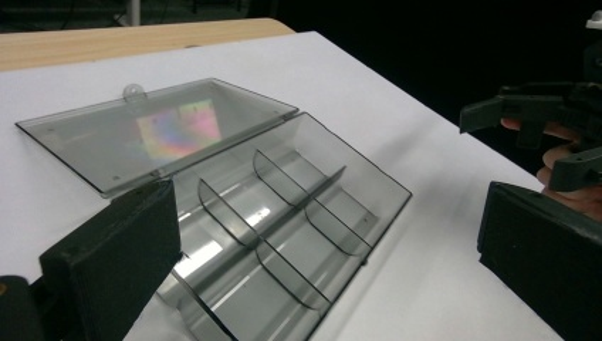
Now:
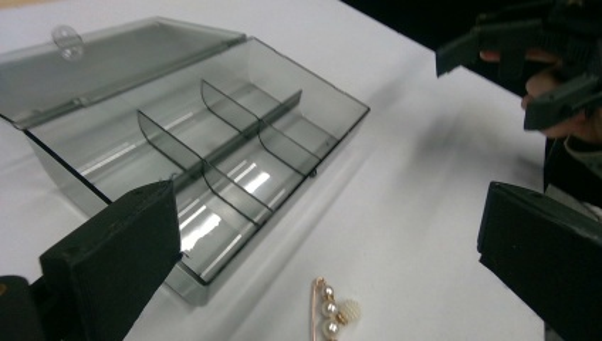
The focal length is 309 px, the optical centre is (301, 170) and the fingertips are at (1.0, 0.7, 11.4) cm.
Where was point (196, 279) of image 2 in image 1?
out of view
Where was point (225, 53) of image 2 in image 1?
[280, 126]
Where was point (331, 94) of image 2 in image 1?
[374, 174]
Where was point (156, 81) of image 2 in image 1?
[222, 153]
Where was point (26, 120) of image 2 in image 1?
[111, 190]
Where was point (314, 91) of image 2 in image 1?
[358, 169]
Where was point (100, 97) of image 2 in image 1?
[175, 169]
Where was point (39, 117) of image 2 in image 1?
[122, 187]
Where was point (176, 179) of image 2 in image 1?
[230, 251]
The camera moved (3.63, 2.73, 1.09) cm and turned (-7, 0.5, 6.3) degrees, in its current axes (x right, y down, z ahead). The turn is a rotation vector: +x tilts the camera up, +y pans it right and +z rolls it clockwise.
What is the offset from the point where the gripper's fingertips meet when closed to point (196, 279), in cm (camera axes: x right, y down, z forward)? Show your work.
Same point in image 1: out of view, so can't triangulate
Depth ≈ 12.9 cm
Right of the camera = (x − centre x) × depth ÷ focal length = (196 − 301) × 12.9 ÷ 309 = -4.4 cm
Down from the camera = (y − centre y) × depth ÷ focal length = (279 − 170) × 12.9 ÷ 309 = 4.6 cm
From the fingertips = (right, down, depth) − fingertips = (-4.4, 4.6, 12.9) − (1.0, 0.7, 11.4) = (-5.4, 3.9, 1.5) cm
Between the fingers? no
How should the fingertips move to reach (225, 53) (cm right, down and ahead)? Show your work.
Same point in image 1: (280, 126)
Lens distortion: small
Without the rotation = (280, 126) rotated by (7, -0.5, -6.3) degrees = (270, 89)
Disparity in x = 270 − 225 = 45 px
Pixels from centre = 270 − 301 = -31 px
Depth = (focal length × move right − pixels from centre × move ahead) ÷ disparity = (309 × 3.63 − (-31) × 1.09) ÷ 45 = (1121.67 − (-33.79)) ÷ 45 = 1155.46 ÷ 45 = 25.7 cm
Right of the camera = (x − centre x) × depth ÷ focal length = (225 − 301) × 25.7 ÷ 309 = -6.3 cm
Down from the camera = (y − centre y) × depth ÷ focal length = (53 − 170) × 25.7 ÷ 309 = -9.7 cm
From the fingertips = (right, down, depth) − fingertips = (-6.3, -9.7, 25.7) − (1.0, 0.7, 11.4) = (-7.3, -10.4, 14.3) cm
Between the fingers? no
